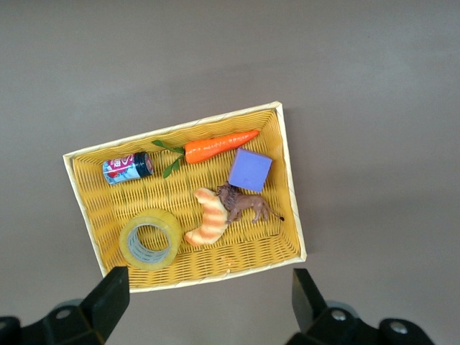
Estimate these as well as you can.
**Question:** Claim one: the tape is longer than the yellow basket at column 249, row 248. Claim two: the tape is shorter than the yellow basket at column 249, row 248. Which one can be accepted, claim one or claim two?
**Answer:** claim two

**Question:** If someone assumed the yellow basket at column 249, row 248 was exactly as large as the tape, would they underestimate or overestimate the size of the yellow basket at column 249, row 248?
**Answer:** underestimate

